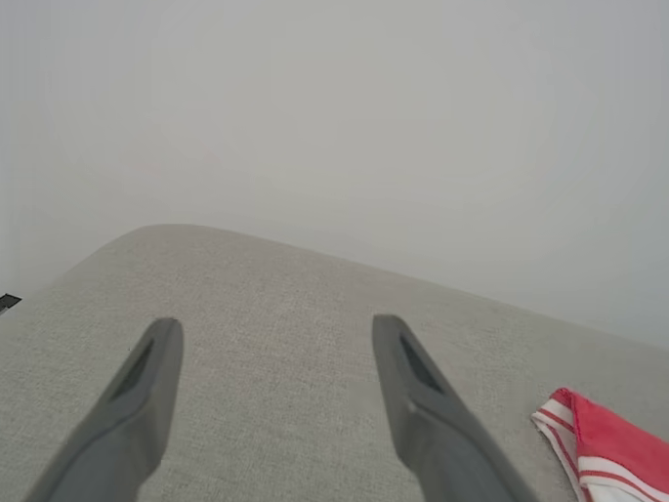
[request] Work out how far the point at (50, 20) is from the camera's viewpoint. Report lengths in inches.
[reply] 24.8
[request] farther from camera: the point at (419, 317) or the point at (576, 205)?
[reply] point at (576, 205)
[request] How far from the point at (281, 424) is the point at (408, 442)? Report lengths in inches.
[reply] 9.3
